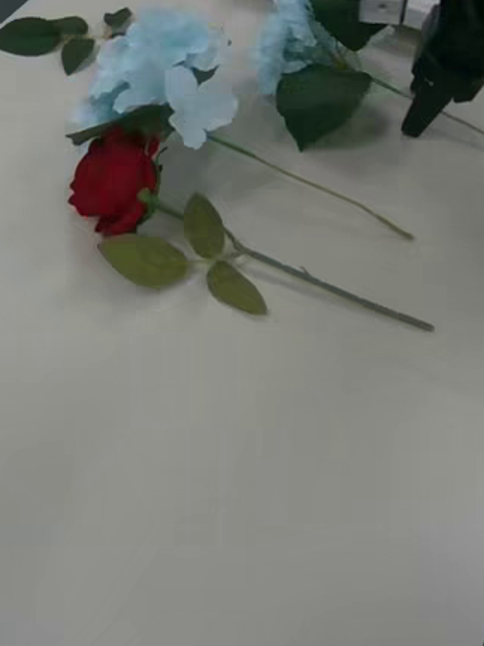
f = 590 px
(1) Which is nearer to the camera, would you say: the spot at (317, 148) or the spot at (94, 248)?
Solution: The spot at (94, 248) is closer to the camera.
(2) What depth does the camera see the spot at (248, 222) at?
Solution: I'd estimate 51.4 cm.
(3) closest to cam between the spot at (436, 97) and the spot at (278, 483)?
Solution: The spot at (278, 483) is closer.
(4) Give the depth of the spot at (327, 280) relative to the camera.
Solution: Estimated at 49.0 cm.
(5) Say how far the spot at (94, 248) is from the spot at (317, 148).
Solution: 24.2 cm or so.
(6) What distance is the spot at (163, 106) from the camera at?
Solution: It's 45.2 cm away.
